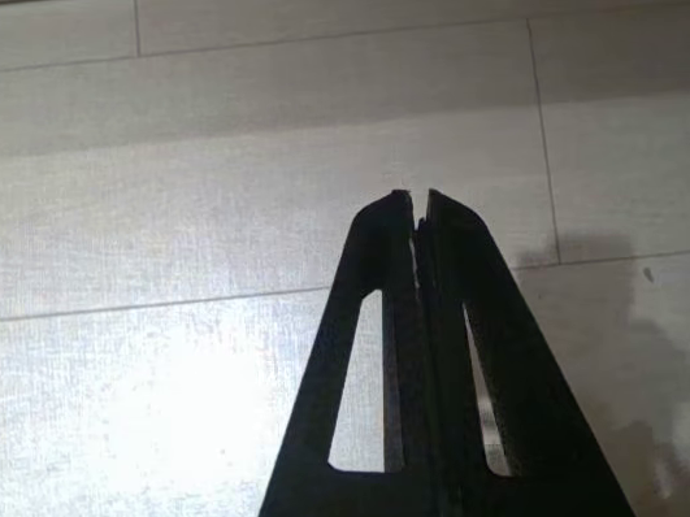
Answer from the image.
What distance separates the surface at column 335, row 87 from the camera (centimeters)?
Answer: 64.9 centimeters
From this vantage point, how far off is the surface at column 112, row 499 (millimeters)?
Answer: 621 millimeters
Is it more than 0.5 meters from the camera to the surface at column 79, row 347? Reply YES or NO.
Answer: YES
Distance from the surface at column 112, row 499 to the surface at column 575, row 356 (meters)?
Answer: 0.358 meters
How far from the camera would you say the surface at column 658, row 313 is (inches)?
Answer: 24.8 inches
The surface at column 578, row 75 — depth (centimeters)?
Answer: 64.7 centimeters
